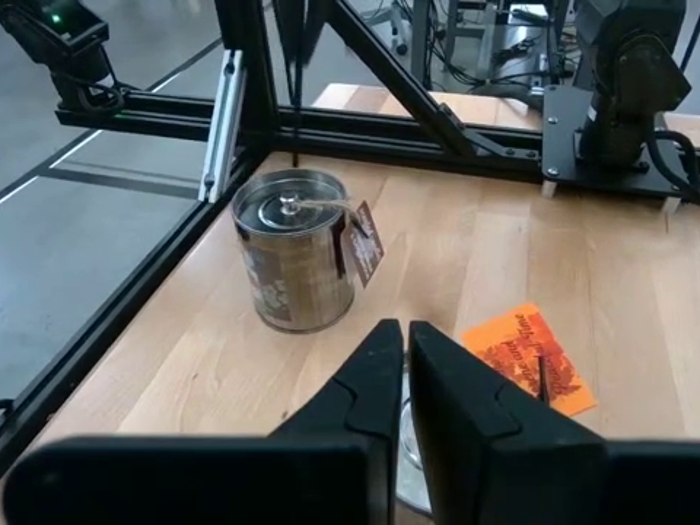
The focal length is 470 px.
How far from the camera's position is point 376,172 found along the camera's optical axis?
491 mm

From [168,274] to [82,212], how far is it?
1.750 meters

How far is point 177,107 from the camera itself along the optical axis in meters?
0.594

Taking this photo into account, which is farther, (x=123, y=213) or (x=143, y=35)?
(x=143, y=35)

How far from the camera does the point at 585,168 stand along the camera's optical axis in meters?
0.435

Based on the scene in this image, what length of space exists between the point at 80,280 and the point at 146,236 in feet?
0.867

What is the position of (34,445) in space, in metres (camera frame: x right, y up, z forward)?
(-0.192, -0.111, 0.291)

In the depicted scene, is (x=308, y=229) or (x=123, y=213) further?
(x=123, y=213)

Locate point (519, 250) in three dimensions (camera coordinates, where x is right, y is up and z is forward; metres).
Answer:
(0.142, 0.010, 0.392)

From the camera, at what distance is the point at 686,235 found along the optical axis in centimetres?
39.4

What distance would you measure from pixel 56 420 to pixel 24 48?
45.9 cm

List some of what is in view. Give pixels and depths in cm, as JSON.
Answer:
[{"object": "orange tag", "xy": [527, 350], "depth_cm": 19.6}]

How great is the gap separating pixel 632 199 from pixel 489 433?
456 millimetres

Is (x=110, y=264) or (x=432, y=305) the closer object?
(x=432, y=305)

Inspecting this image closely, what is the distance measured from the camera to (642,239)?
392 millimetres

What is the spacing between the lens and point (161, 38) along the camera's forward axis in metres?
3.312

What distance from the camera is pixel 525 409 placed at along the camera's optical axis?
6.5cm

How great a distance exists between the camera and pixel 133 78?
2.828m
